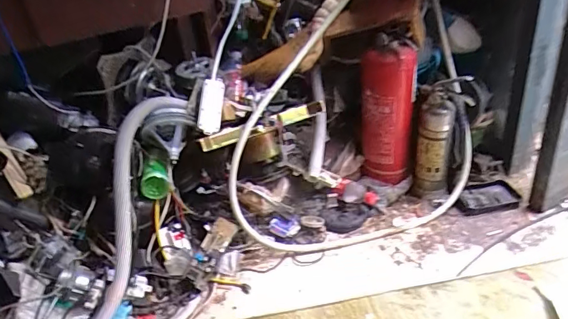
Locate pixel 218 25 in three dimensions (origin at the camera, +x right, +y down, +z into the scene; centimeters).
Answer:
(-17.1, -34.7, 115.6)

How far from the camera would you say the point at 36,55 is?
1017mm

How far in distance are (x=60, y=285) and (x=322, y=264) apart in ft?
2.008

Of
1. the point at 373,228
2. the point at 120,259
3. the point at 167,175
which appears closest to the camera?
the point at 120,259

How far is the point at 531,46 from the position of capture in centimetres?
120.5

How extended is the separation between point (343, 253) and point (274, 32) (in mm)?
633

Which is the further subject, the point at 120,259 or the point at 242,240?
the point at 242,240

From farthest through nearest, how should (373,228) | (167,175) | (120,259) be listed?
(373,228)
(167,175)
(120,259)

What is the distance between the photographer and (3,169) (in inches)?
40.08

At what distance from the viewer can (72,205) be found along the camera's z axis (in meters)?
1.098

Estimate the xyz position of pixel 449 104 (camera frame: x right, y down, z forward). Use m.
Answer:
(0.445, -0.149, 1.200)

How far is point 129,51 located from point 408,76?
720mm

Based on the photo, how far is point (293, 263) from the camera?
3.720 feet

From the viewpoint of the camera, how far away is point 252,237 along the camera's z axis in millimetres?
1150

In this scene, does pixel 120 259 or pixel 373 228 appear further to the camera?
pixel 373 228

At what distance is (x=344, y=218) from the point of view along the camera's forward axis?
1238 millimetres

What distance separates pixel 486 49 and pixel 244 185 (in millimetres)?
839

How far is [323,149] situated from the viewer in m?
1.370

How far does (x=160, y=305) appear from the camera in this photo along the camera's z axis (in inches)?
40.73

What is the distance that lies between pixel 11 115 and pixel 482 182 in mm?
1275

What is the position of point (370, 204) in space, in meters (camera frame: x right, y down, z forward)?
(0.244, 0.125, 1.250)

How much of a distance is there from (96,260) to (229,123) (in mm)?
478

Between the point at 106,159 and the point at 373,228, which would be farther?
the point at 373,228
